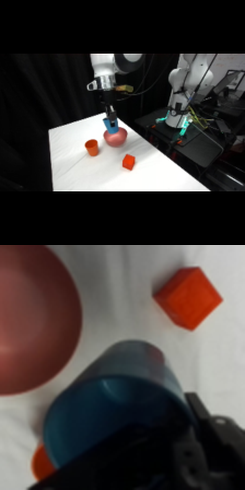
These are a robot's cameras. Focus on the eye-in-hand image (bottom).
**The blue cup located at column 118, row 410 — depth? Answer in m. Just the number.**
0.199

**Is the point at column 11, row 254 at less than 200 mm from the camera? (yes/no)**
no

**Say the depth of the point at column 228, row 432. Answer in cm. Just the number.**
10.4

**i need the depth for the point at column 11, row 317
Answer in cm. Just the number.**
33.7

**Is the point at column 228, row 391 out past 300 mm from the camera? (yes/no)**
yes

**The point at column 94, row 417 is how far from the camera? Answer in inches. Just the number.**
7.0

